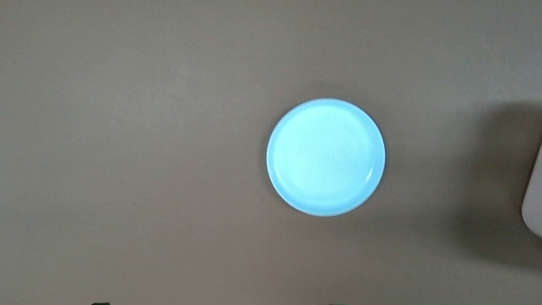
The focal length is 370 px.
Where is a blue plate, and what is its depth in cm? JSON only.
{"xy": [324, 156], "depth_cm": 59.7}
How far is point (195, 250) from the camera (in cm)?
65.9
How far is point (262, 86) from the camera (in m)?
0.601
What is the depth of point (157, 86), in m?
0.623
